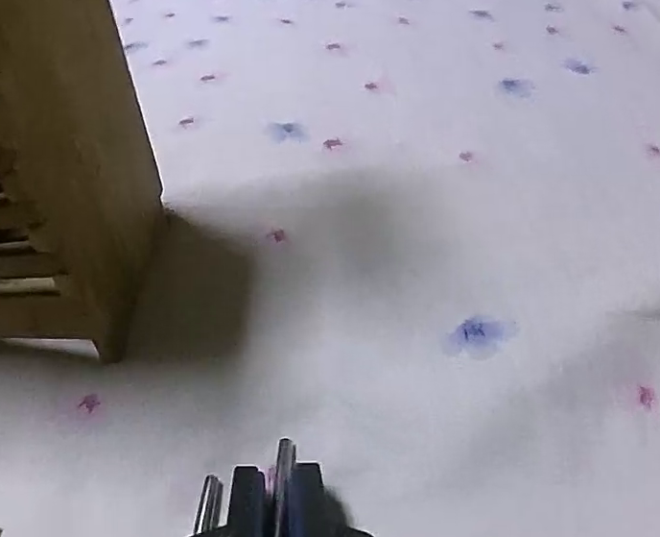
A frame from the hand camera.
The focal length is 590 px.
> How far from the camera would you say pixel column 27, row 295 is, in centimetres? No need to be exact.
Approx. 14 centimetres.
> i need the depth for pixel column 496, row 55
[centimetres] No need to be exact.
Approx. 25 centimetres.
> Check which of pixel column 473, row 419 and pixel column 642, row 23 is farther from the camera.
Pixel column 642, row 23.
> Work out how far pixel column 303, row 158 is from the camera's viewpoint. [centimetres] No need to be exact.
Approx. 21 centimetres.
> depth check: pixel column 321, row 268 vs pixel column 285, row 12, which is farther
Pixel column 285, row 12.
